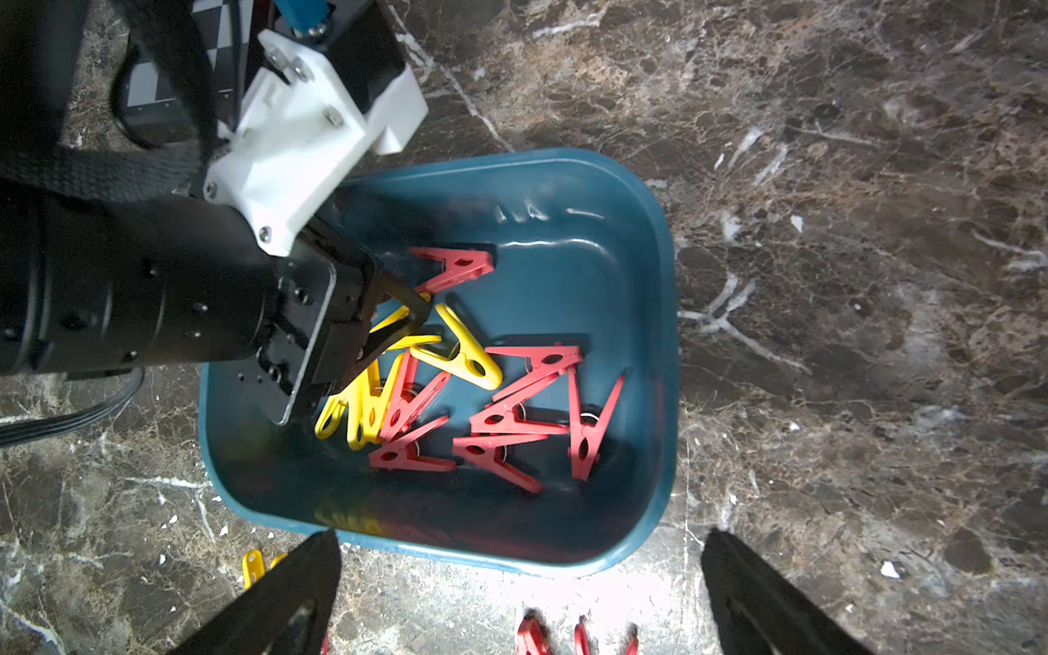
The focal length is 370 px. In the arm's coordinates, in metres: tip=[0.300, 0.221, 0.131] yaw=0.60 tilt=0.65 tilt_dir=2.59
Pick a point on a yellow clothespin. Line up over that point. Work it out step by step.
Yellow clothespin: pixel (422, 340)
Where the gripper would land: (578, 463)
Offset right in the picture ≈ -0.095 m
Offset up in the picture ≈ 0.064 m
Picture right, in the arm's axes = (cos(yaw), sin(yaw)) = (cos(0.60), sin(0.60)) = (0.825, 0.565)
Picture up, in the arm's axes = (-sin(yaw), cos(yaw)) = (-0.565, 0.825)
Move = offset right × picture right + offset up × picture up = -0.095 × (0.825, 0.565) + 0.064 × (-0.565, 0.825) = (-0.115, -0.001) m
New position = tip + move = (0.300, 0.221) + (-0.115, -0.001) = (0.185, 0.220) m
Distance to move = √((-0.115)² + (-0.001)²) = 0.115 m
Lined up before the move (within 0.02 m)? 0.115 ≥ 0.02, so no
